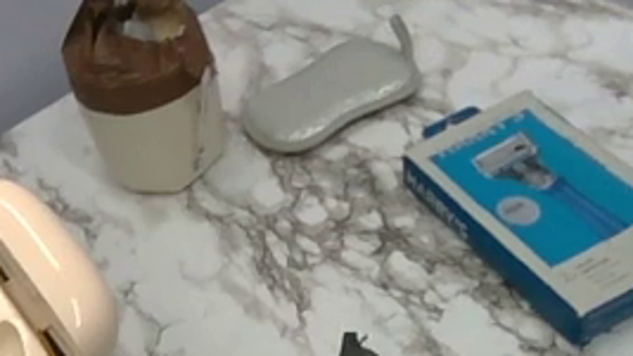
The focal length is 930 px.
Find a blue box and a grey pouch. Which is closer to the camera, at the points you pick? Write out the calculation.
Blue box: pixel (591, 243), depth ≈ 59.9 cm
Grey pouch: pixel (354, 77), depth ≈ 78.2 cm
Compare the depths: 59.9 < 78.2
Closer to the camera: blue box
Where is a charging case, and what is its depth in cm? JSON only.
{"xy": [17, 312], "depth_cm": 19.3}
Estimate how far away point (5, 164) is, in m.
0.83
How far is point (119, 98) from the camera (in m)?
0.69
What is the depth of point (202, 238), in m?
0.72
